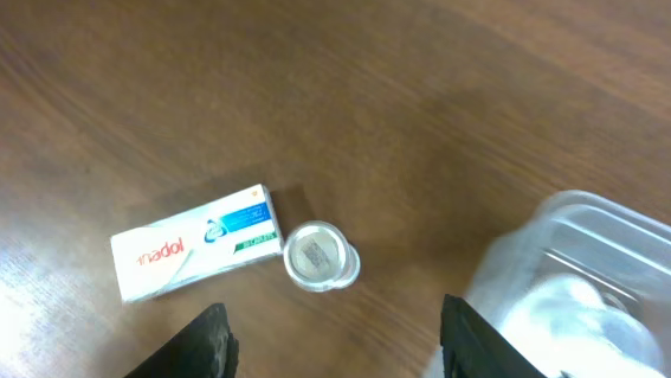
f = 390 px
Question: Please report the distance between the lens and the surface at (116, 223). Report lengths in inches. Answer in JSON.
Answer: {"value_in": 12.2}

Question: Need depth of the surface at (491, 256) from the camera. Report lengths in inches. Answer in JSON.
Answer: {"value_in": 11.3}

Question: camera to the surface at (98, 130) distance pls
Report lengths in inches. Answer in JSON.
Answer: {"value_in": 12.9}

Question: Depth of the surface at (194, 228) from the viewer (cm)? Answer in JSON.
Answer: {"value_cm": 27.5}

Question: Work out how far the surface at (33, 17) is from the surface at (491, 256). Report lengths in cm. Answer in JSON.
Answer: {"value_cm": 46.9}

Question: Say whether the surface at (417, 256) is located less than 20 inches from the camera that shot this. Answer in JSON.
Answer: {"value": true}

